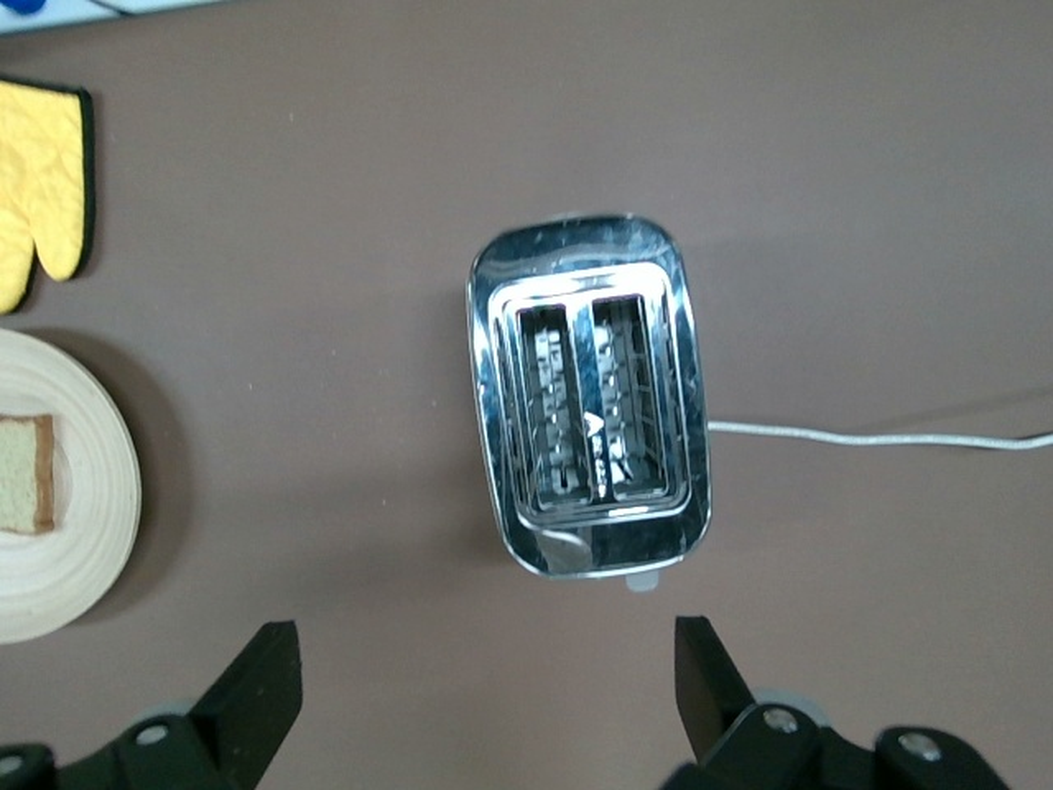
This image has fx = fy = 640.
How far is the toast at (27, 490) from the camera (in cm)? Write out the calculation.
Real size ≈ 11.6 cm
Edges: (27, 417), (27, 534)
Size in pixels = 534 − 417 = 117 px
Distance = focal length × real size / size in pixels = 640 × 11.6 / 117 = 63.5 cm
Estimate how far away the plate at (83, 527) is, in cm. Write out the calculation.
Real size ≈ 25.7 cm
Edges: (70, 357), (70, 622)
Size in pixels = 622 − 357 = 265 px
Distance = focal length × real size / size in pixels = 640 × 25.7 / 265 = 62.1 cm
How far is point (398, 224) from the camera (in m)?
0.609
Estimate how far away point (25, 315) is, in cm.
62.6
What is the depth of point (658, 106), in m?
0.593
